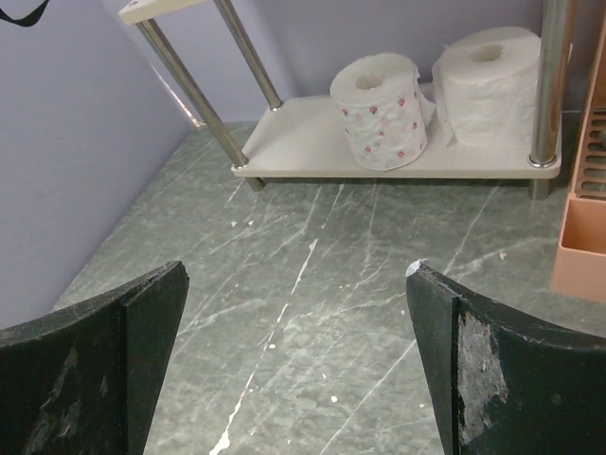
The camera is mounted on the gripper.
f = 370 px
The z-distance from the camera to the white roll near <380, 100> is 43.8 centimetres.
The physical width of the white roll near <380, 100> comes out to 10.5 centimetres.
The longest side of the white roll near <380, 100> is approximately 15.3 centimetres.
